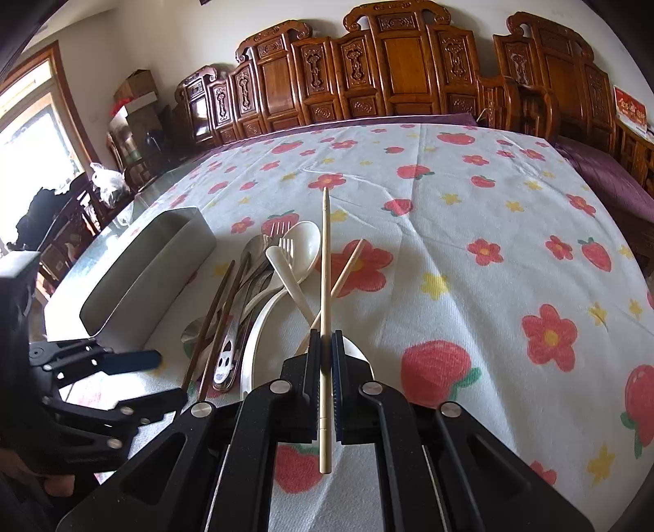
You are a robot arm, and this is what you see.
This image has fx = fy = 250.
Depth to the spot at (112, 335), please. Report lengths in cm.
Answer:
Roughly 18.0 cm from the viewpoint.
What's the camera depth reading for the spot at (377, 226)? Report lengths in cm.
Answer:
Roughly 25.3 cm.
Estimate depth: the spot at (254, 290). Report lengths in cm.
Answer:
22.9 cm from the camera.
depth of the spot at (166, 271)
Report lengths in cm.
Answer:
Maybe 23.9 cm.
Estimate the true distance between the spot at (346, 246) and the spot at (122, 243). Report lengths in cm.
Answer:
I'd say 56.6 cm.
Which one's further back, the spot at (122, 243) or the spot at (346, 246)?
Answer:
Looks like the spot at (122, 243).
